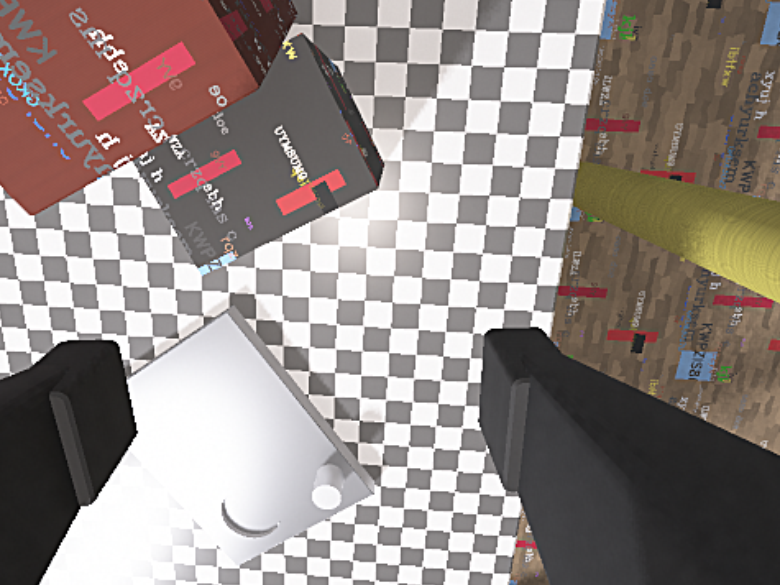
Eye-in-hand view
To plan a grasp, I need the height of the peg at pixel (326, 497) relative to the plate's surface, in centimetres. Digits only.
1.8
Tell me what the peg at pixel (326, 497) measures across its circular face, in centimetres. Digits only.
1.7
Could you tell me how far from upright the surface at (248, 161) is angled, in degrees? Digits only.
90
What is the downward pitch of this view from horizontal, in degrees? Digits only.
71
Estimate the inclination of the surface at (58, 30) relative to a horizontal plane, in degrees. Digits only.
17
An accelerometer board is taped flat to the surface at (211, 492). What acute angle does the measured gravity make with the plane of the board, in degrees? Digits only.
90
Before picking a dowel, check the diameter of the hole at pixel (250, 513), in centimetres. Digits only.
3.8
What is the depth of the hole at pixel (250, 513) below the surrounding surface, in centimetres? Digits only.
0.3
